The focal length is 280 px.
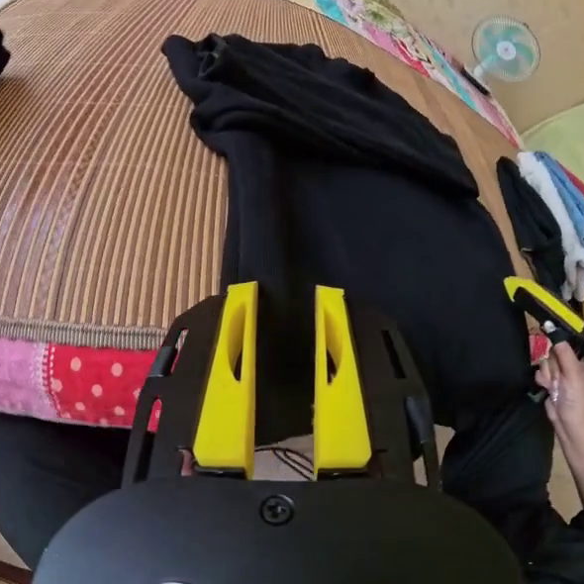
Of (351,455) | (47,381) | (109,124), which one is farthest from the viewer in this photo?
(109,124)

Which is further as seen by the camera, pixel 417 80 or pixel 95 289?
pixel 417 80

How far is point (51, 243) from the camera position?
15.8 centimetres

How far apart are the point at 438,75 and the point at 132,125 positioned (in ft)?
3.664

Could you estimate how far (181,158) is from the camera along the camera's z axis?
221 millimetres

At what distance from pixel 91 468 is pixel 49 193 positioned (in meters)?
0.221

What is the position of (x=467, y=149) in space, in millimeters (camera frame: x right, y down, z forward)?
(445, -359, 571)

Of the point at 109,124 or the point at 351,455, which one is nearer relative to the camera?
the point at 351,455

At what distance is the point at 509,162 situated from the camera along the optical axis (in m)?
0.598

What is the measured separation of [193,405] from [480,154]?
2.839 ft

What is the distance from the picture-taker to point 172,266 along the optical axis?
18.9cm

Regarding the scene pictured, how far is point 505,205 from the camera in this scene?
0.561 metres

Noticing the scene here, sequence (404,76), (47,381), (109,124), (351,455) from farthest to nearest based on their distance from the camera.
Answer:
(404,76)
(109,124)
(47,381)
(351,455)

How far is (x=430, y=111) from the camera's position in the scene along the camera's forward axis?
55.2 cm

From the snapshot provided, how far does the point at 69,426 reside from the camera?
17.1 cm

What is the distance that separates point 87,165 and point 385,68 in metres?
0.706

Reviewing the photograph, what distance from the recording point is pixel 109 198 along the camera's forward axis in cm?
18.5

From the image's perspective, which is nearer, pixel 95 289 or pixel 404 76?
pixel 95 289

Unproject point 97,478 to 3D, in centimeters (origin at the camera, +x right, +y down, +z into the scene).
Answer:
(-15.0, 14.4, 15.5)

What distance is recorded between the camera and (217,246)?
0.681ft

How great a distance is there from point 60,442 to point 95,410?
57mm

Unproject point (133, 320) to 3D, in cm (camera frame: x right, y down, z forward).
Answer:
(-10.6, 1.9, 16.8)

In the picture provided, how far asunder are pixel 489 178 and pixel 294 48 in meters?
0.557
